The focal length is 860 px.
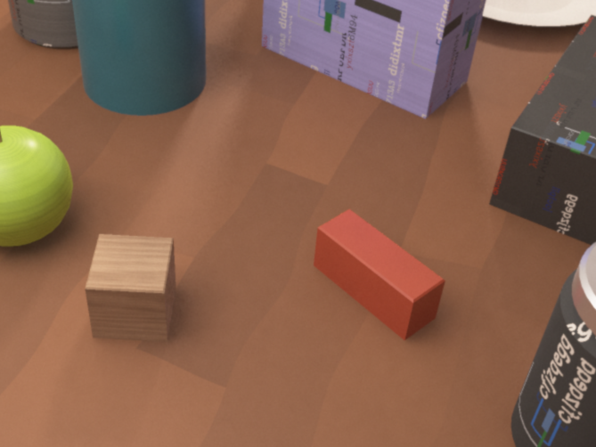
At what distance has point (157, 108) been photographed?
0.60 m

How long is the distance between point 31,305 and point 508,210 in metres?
0.30

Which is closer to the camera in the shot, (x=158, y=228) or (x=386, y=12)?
(x=158, y=228)

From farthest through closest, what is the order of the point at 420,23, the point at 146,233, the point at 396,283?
1. the point at 420,23
2. the point at 146,233
3. the point at 396,283

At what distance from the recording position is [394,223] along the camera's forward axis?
0.54 metres

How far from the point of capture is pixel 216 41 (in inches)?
26.89

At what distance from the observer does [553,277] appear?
1.684 ft

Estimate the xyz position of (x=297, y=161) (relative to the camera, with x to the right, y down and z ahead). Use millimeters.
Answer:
(-1, -41, 578)

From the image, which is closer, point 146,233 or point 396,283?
point 396,283

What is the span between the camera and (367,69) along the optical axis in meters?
0.63

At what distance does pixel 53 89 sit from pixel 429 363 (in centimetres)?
34.3

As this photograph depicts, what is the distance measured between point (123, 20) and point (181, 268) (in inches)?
6.81

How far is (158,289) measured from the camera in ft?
1.42

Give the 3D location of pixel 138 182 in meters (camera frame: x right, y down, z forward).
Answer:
(-0.103, -0.026, 0.552)

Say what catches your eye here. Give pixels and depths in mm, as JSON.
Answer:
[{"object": "cube", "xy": [131, 288], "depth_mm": 432}, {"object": "block", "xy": [378, 273], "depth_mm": 462}]

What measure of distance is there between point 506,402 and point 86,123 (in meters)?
0.34

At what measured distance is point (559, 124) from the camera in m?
0.52

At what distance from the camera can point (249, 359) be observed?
1.490 feet
